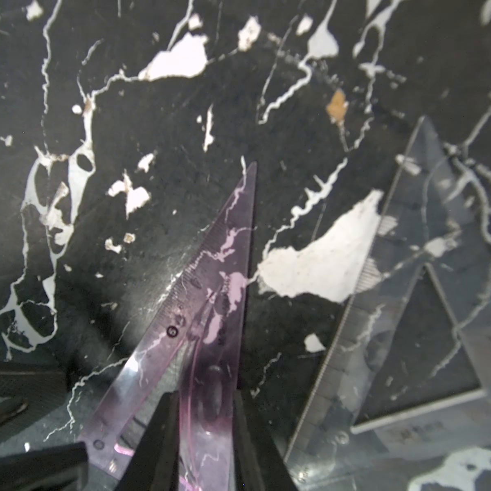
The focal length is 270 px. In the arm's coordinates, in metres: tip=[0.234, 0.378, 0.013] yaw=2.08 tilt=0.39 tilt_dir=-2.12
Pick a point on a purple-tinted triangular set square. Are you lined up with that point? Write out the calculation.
Purple-tinted triangular set square: pixel (221, 276)
Where the gripper would land: (211, 396)
Offset right in the picture ≈ 0.004 m
Offset up in the picture ≈ 0.041 m
Picture right, in the arm's axes = (cos(yaw), sin(yaw)) = (cos(2.08), sin(2.08)) = (-0.487, 0.873)
Picture up, in the arm's axes = (-sin(yaw), cos(yaw)) = (-0.873, -0.487)
Move = offset right × picture right + offset up × picture up = 0.004 × (-0.487, 0.873) + 0.041 × (-0.873, -0.487) = (-0.038, -0.016) m
New position = tip + move = (0.234, 0.378) + (-0.038, -0.016) = (0.196, 0.362) m
Length of the move = √((-0.038)² + (-0.016)²) = 0.041 m
Lined up (within 0.02 m)? 0.041 ≥ 0.02, so no
